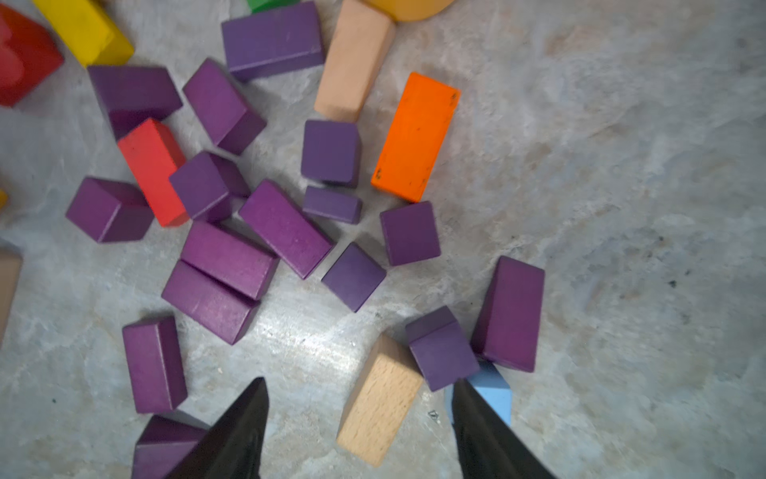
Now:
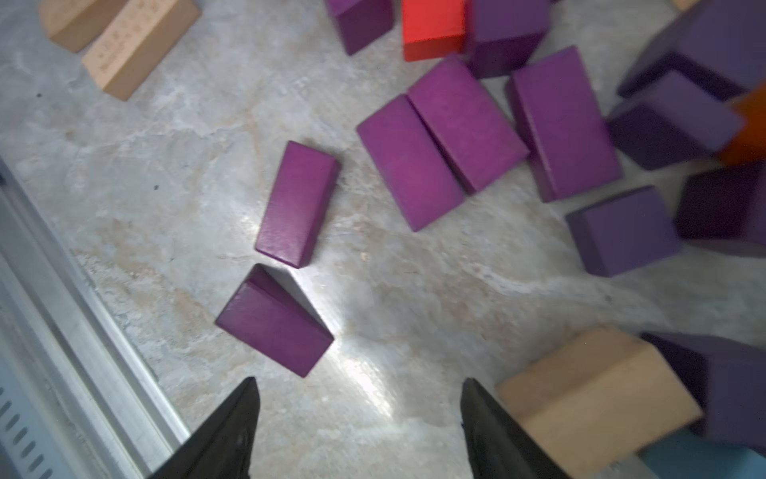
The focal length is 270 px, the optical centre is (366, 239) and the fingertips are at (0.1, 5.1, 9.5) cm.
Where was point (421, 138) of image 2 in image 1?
[205, 282]
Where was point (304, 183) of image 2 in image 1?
[146, 352]
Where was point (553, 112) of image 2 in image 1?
[274, 225]
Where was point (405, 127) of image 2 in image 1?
[191, 280]
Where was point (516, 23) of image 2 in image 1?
[210, 194]
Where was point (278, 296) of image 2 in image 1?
[172, 434]
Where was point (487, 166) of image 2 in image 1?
[253, 281]
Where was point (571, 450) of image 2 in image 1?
[372, 437]
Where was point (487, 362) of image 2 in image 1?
[330, 396]
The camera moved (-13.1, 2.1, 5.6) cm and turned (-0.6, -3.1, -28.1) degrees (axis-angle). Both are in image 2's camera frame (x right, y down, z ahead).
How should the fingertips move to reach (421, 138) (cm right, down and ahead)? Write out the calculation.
Same point in image 1: (205, 282)
Lens distortion: small
Corrected for the turn = (205, 282) rotated by (0.6, 3.1, 28.1) degrees = (223, 203)
Disparity in x = 223 - 421 = -198 px
Pixels from centre = 223 - 366 = -143 px
Depth = (focal length * move right - pixels from centre * move ahead) / disparity = (270 * (-13.1) - (-143) * 5.6) / (-198) = (-3537 - (-800.8)) / (-198) = -2736.2 / (-198) = 13.8 cm
Right of the camera: about 2.9 cm
Down from the camera: about -4.8 cm
From the fingertips = (right, down, depth) - fingertips = (2.9, -4.8, 13.8) - (0.1, 5.1, 9.5) = (2.8, -9.9, 4.3) cm
If I closed now, would that point be between the fingertips? no
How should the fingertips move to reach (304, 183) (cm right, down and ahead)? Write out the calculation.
Same point in image 1: (146, 352)
Lens distortion: small
Corrected for the turn = (146, 352) rotated by (0.6, 3.1, 28.1) degrees = (145, 236)
Disparity in x = 145 - 304 = -159 px
Pixels from centre = 145 - 366 = -221 px
Depth = (focal length * move right - pixels from centre * move ahead) / disparity = (270 * (-13.1) - (-221) * 5.6) / (-159) = (-3537 - (-1237.6)) / (-159) = -2299.4 / (-159) = 14.5 cm
Right of the camera: about -3.3 cm
Down from the camera: about -2.8 cm
From the fingertips = (right, down, depth) - fingertips = (-3.3, -2.8, 14.5) - (0.1, 5.1, 9.5) = (-3.4, -7.9, 5.0) cm
If I closed now, would that point be between the fingertips? no
